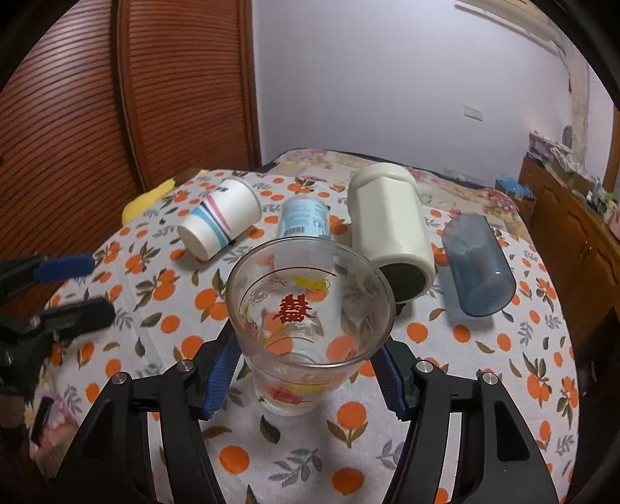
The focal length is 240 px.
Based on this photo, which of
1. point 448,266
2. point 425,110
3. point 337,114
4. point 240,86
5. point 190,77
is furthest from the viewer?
point 337,114

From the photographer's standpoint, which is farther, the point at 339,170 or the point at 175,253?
the point at 339,170

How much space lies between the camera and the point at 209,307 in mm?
207

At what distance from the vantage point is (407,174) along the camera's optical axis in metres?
0.231

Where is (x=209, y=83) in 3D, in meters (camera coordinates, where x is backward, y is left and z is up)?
(-0.775, 0.408, 0.756)

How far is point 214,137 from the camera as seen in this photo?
3.061 ft

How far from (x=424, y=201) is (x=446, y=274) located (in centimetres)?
81.8

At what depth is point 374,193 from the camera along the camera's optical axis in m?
0.217

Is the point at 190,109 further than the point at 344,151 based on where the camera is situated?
No

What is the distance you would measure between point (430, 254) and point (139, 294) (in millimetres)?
289

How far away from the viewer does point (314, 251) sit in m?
0.111

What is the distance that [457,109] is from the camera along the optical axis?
136.4cm

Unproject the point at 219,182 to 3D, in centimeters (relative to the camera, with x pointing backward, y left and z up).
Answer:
(-41.6, 16.0, 14.1)

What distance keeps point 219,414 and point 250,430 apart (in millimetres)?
25

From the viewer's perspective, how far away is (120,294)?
21.2 centimetres

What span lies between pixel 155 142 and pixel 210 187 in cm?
51.9

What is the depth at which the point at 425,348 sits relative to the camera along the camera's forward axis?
0.172m
